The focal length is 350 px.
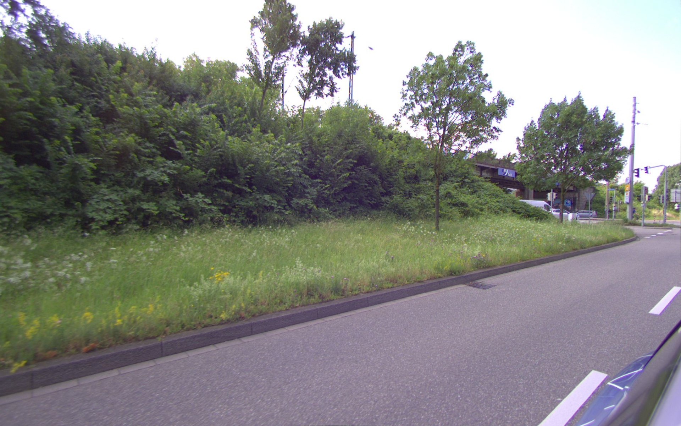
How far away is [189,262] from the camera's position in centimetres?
565

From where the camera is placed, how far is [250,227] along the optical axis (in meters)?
10.1

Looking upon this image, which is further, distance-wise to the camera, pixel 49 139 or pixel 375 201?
pixel 375 201

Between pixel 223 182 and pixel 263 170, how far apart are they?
50.7 inches

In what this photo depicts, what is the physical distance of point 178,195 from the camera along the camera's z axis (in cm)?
925

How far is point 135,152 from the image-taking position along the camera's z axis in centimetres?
1030

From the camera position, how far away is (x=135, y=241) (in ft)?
24.6

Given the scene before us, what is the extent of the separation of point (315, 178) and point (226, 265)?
8.21 metres

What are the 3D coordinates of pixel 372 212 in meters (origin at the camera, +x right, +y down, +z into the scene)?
(1.61, 0.17, 15.49)

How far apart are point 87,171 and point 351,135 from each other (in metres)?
10.4

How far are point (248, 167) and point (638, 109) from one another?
1701 inches

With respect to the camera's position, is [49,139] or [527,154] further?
[527,154]

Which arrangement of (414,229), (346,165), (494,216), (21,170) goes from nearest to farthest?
(21,170)
(414,229)
(346,165)
(494,216)

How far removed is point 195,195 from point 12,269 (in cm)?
541

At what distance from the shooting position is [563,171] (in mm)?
26368

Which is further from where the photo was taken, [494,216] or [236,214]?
[494,216]

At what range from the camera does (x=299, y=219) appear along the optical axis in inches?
481

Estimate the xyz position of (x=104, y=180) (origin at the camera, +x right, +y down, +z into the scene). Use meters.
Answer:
(-5.93, -0.70, 9.03)

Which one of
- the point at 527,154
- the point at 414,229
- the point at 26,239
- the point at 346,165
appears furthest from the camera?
the point at 527,154

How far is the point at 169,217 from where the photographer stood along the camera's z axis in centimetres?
933

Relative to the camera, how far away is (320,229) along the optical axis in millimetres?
10148

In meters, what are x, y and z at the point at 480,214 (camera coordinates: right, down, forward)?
(8.43, 0.34, 20.57)

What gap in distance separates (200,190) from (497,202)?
1944 centimetres
